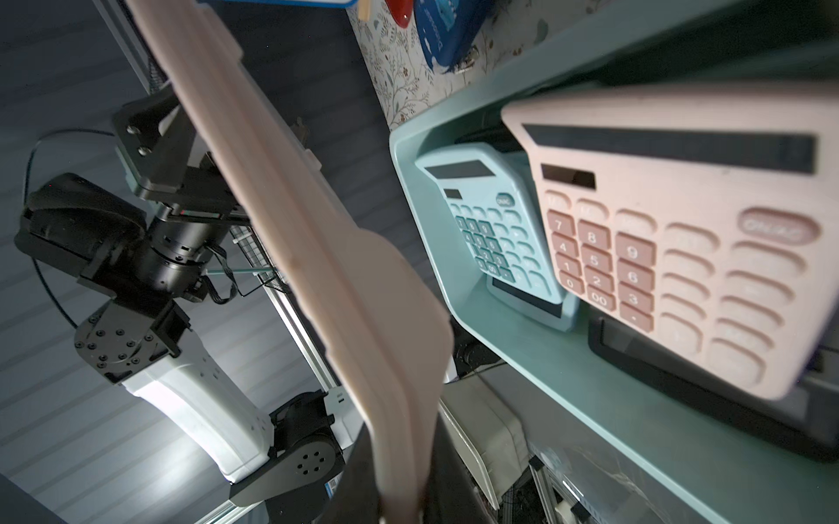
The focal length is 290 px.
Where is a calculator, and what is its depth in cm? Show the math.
Position in the image: (485, 190)
Opposite edges: (461, 144), (556, 303)
Size in pixels = sqrt((556 - 461)**2 + (303 - 144)**2) = 185 px
True size ~ 14.5 cm
Depth = focal length * true size / size in pixels = 290 * 14.5 / 185 = 22.7 cm
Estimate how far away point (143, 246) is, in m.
0.268
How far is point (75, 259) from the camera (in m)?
0.257
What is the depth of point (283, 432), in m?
0.408
